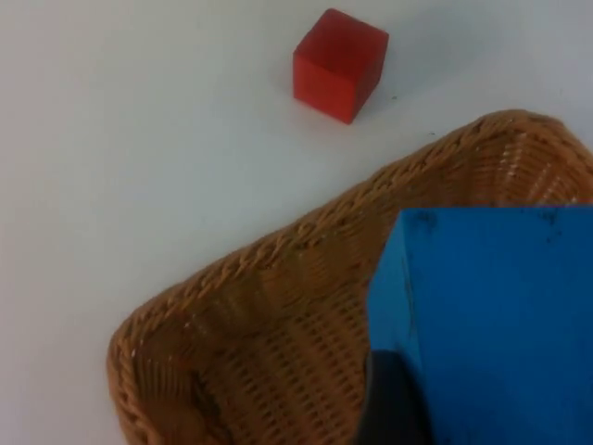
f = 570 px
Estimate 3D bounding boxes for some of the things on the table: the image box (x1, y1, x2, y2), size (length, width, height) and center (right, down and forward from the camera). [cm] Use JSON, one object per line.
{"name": "red cube", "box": [293, 8, 389, 123], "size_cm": [5.1, 5.1, 5.0], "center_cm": [3.1, -10.6, 40.7]}

